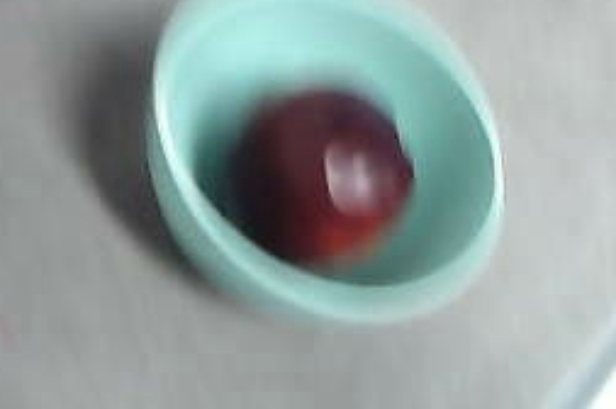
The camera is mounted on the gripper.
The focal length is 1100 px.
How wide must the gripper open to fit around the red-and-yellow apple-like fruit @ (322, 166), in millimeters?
Approximately 57 mm.
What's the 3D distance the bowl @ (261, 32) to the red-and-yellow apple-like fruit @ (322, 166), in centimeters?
Approximately 6.4 cm.
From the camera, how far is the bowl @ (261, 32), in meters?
Approximately 0.381 m.
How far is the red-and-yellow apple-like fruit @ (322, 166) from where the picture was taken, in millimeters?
Approximately 345 mm.
